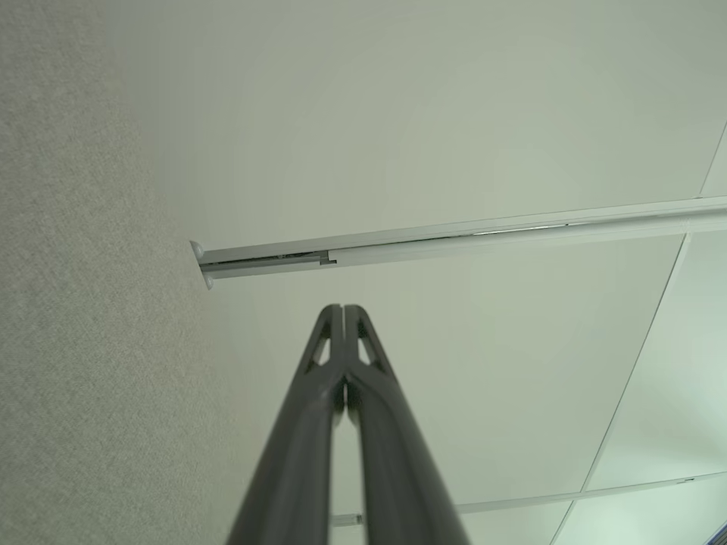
**Do you think pixel (591, 453) or pixel (80, 412) is closer to the camera? Answer in a sentence.**
Looking at pixel (591, 453) and pixel (80, 412), what sits nearer the lens is pixel (80, 412).

**How far off is pixel (661, 501) from pixel (80, 412)? No need to be exact. Answer in a sentence.**
A straight line from pixel (80, 412) to pixel (661, 501) would be 1.87 meters long.

**Work out how far pixel (539, 440) is from the camera's viewpoint. No need to be exact. Answer in a sentence.**
Relative to the camera, pixel (539, 440) sits at a depth of 1.10 meters.

**Would you say pixel (718, 213) is behind pixel (334, 119), depth-wise, from the camera's view? Reply YES or NO.**
YES

**I want to know how far pixel (697, 291) is from the camera. No need to be exact. Answer in a sentence.**
The camera sees pixel (697, 291) at a depth of 0.87 meters.

**What depth does the camera see pixel (661, 501) at? No need to be exact. Answer in a sentence.**
By my estimate, pixel (661, 501) is 1.32 meters from the camera.

